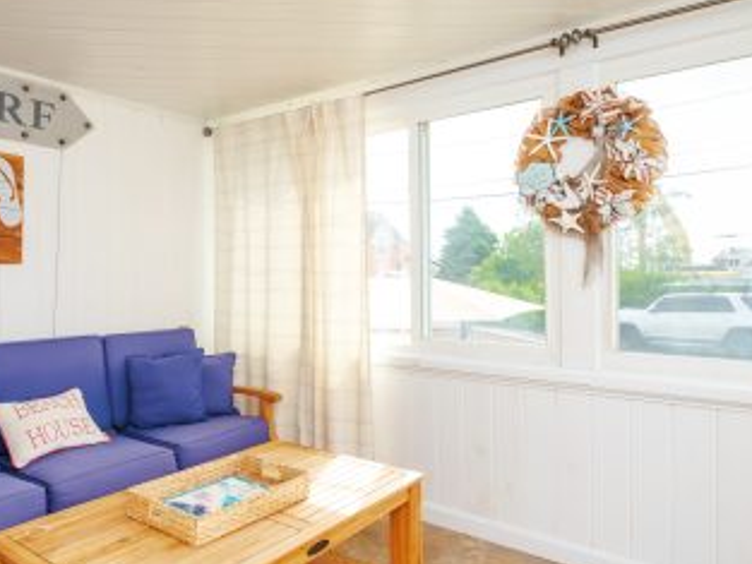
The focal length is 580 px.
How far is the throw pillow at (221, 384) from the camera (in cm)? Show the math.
Opposite edges: (219, 353), (219, 416)
Physical size ≈ 35.0 cm
Apparent size = 416 - 353 = 63 px
Depth = focal length × physical size / apparent size = 580 × 35.0 / 63 = 322.2 cm
